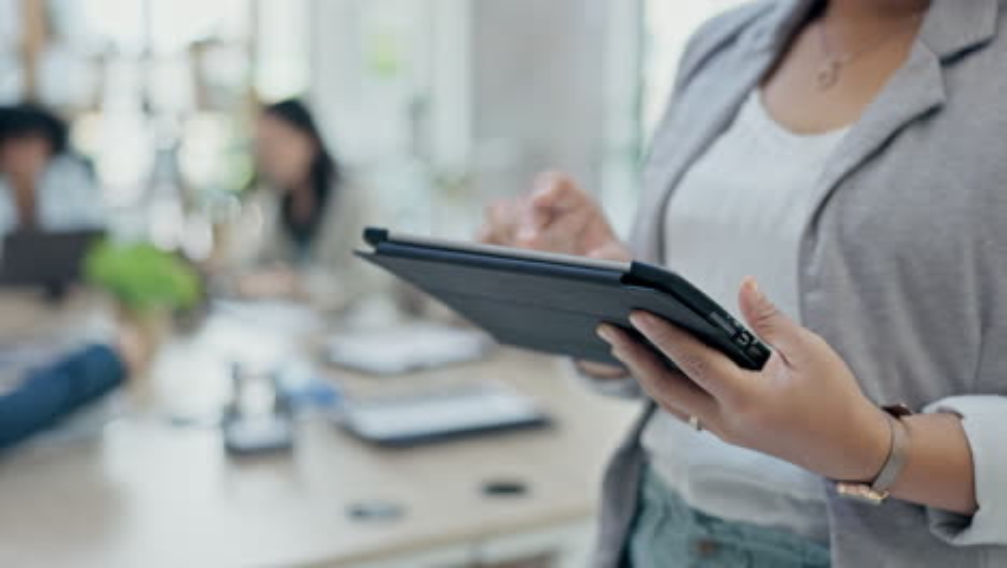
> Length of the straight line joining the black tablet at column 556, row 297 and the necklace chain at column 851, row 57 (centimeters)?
27.2
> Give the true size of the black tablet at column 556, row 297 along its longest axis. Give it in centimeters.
25.2
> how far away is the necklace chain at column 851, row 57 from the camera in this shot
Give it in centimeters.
115.9
